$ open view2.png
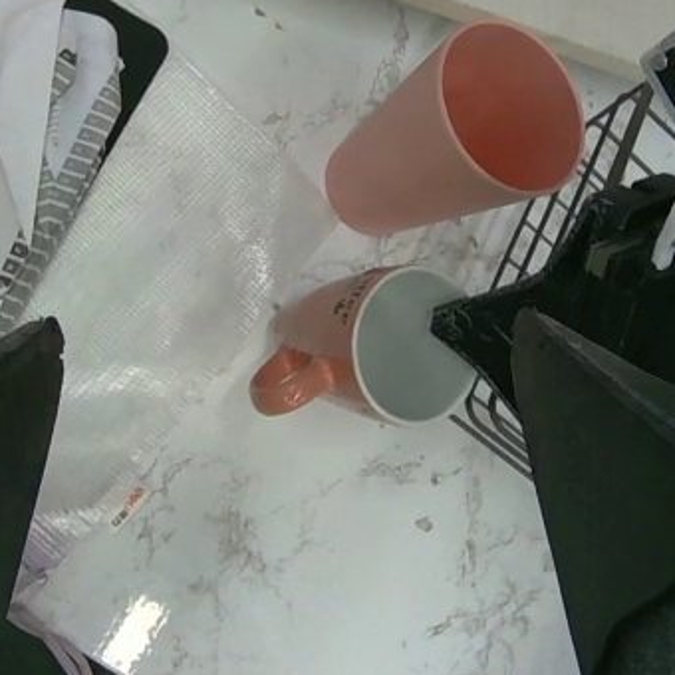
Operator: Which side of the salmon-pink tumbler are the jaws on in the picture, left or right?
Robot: Left.
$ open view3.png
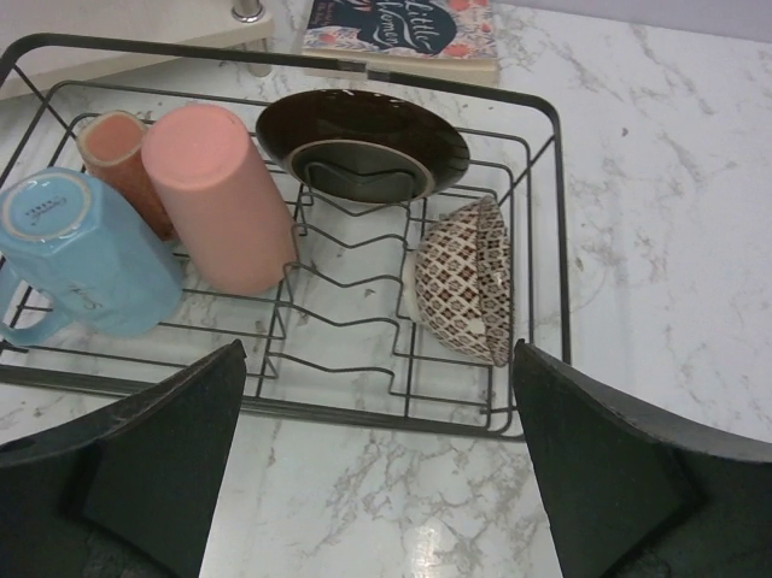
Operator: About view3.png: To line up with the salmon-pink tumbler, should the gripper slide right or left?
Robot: Left.
